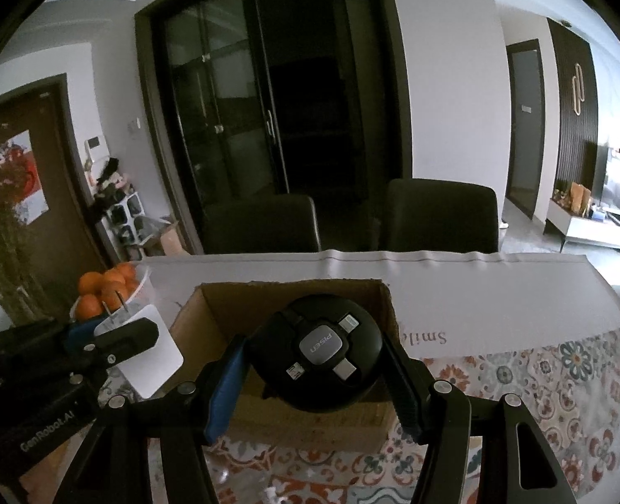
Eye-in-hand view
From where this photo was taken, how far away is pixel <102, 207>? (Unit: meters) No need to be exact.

The depth is 1.42 m.

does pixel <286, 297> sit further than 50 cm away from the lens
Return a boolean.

False

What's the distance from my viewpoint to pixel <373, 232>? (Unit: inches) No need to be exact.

It's 67 in away.

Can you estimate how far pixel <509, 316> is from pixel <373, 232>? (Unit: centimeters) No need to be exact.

approx 137 cm

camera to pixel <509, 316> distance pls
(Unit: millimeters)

Roughly 353 mm.

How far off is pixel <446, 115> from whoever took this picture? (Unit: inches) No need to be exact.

That's 40 in.

